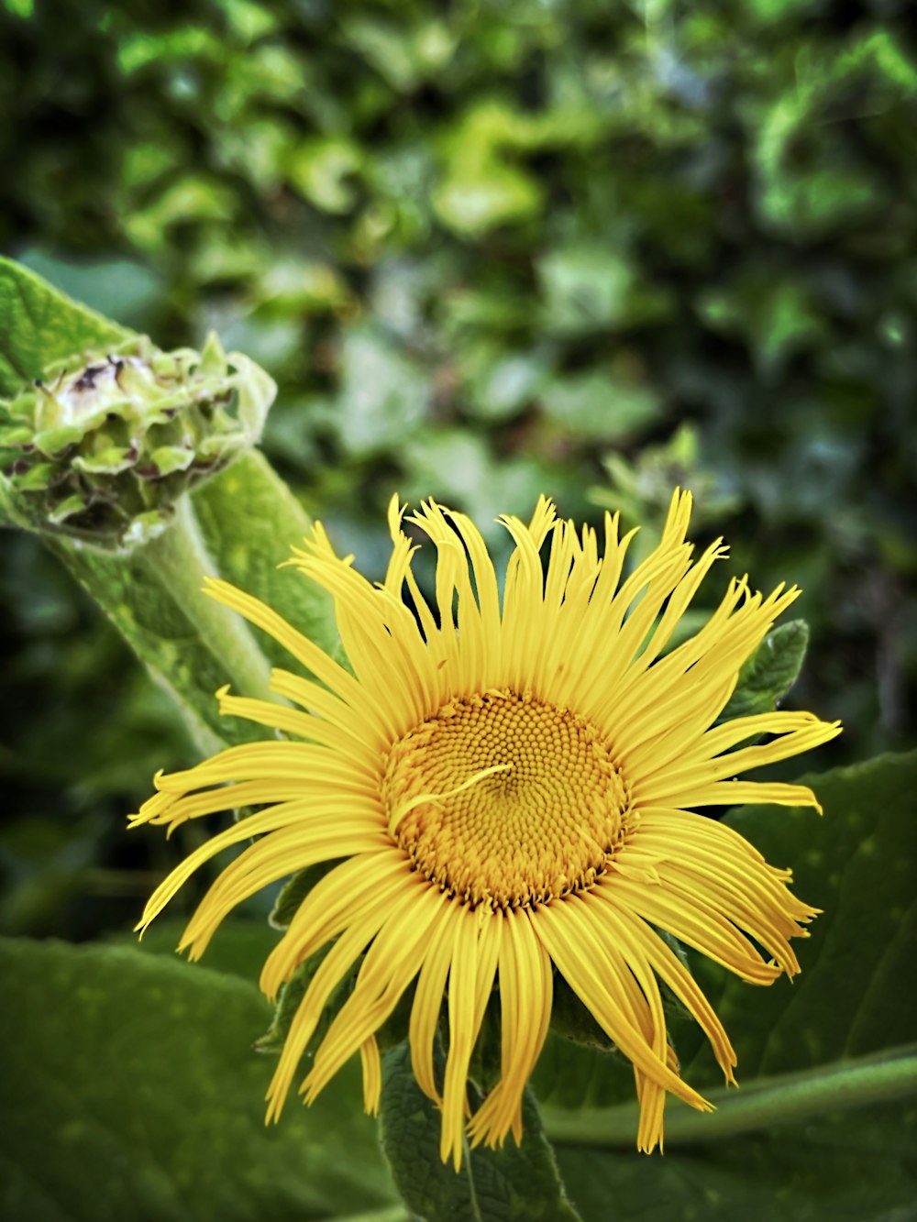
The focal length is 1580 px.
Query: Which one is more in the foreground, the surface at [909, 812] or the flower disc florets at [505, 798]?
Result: The flower disc florets at [505, 798].
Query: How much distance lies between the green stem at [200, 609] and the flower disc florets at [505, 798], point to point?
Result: 5.3 cm.
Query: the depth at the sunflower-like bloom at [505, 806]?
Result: 17.6 cm.
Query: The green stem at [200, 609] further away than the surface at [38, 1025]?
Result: No.
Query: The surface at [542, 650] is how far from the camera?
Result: 18.0 cm.
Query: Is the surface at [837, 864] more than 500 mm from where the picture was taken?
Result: No.
